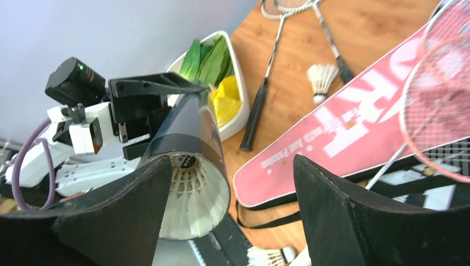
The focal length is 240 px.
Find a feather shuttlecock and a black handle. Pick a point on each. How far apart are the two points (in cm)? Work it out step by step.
Feather shuttlecock: pixel (322, 73), depth ≈ 50.9 cm
Black handle: pixel (255, 113), depth ≈ 60.9 cm
Gap across the image ≈ 15.7 cm
Depth gap = 60.9 - 50.9 = 10.0 cm
Distance = sqrt(gap across the image^2 + depth gap^2) = sqrt(15.7^2 + 10.0^2) = 18.6 cm
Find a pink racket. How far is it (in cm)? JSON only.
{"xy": [434, 113], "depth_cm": 37.9}
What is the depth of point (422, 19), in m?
0.48
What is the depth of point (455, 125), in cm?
36.1
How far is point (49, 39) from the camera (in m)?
0.60
